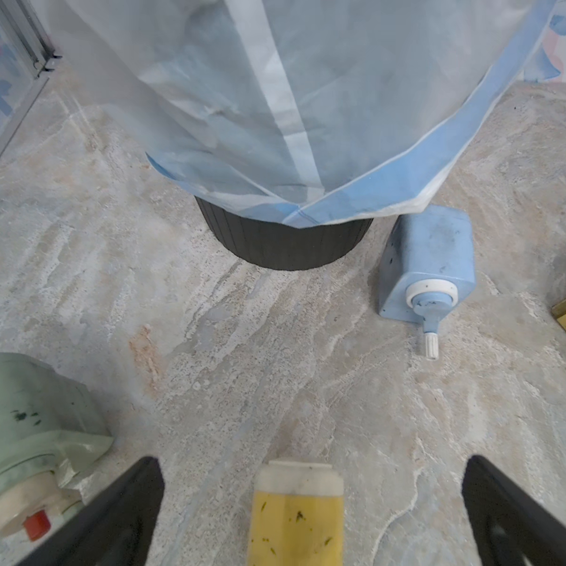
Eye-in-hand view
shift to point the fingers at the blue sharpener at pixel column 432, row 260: 0.083 m right, 0.004 m up
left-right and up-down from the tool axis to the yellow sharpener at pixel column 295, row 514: 0.008 m left, 0.064 m down
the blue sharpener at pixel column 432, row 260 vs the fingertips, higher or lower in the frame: higher
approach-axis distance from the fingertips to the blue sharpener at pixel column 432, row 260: 0.143 m
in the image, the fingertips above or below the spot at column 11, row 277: below
